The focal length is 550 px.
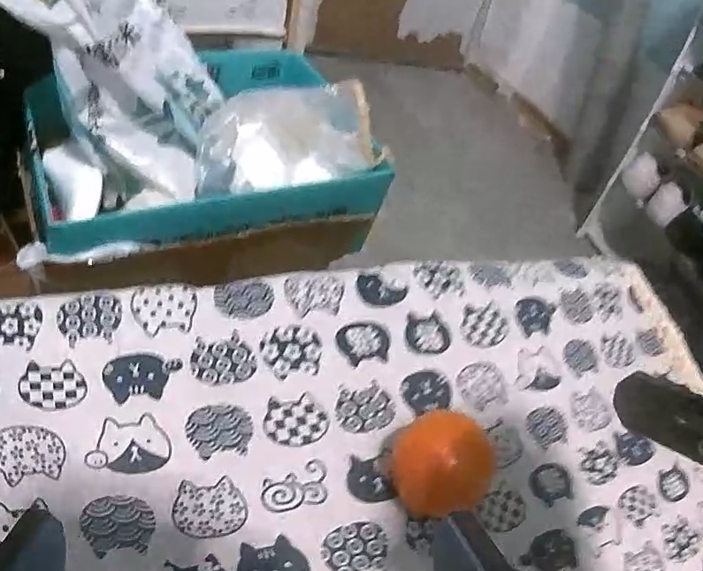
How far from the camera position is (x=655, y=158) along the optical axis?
1.068 metres

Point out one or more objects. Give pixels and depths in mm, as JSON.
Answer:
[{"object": "bigger orange", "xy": [443, 464], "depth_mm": 288}, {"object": "cat-print tablecloth", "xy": [162, 444], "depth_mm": 285}]

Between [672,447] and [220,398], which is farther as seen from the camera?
[220,398]

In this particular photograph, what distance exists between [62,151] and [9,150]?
70 millimetres

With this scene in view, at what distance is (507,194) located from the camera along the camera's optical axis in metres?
1.337

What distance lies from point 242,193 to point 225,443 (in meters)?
0.249

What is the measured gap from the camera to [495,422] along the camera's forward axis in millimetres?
378

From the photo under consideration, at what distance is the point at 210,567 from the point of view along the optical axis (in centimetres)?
25.0

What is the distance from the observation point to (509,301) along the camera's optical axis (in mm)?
430

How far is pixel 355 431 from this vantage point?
0.338m

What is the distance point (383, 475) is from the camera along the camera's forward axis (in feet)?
1.064

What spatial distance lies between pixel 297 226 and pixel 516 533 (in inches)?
13.80

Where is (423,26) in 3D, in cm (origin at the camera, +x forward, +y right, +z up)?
(168.8, 27.3, 87.9)

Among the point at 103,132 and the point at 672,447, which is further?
the point at 103,132

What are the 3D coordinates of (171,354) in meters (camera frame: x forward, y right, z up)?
(0.322, -0.111, -0.042)

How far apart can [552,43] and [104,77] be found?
61.57 inches

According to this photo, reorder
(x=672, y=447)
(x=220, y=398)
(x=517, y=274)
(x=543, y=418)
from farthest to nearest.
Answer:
(x=517, y=274) → (x=543, y=418) → (x=220, y=398) → (x=672, y=447)

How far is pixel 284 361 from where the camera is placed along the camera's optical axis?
13.67 inches
